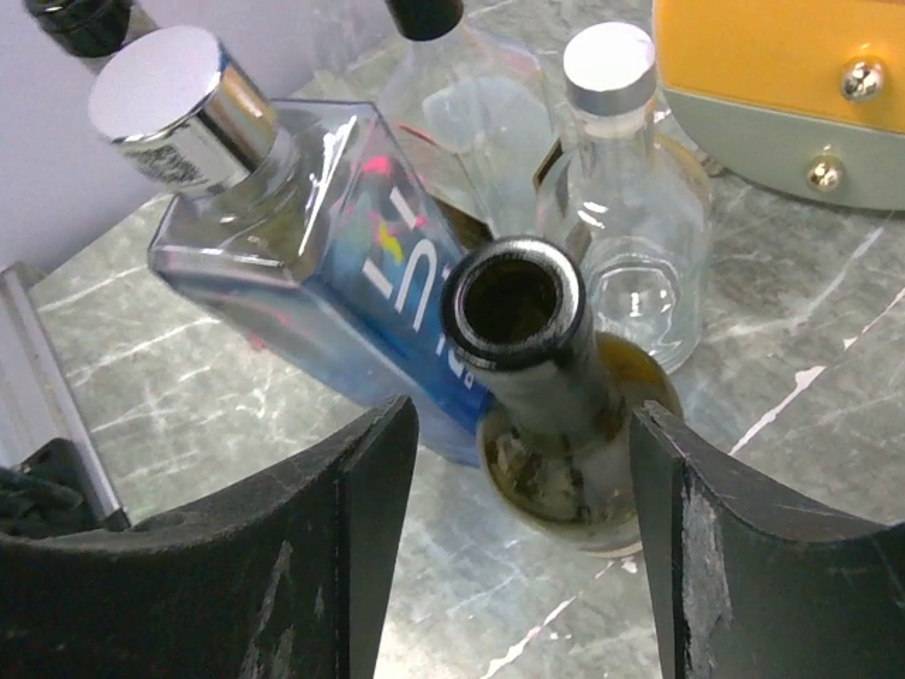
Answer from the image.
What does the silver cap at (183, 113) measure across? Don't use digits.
Thirty-one millimetres.
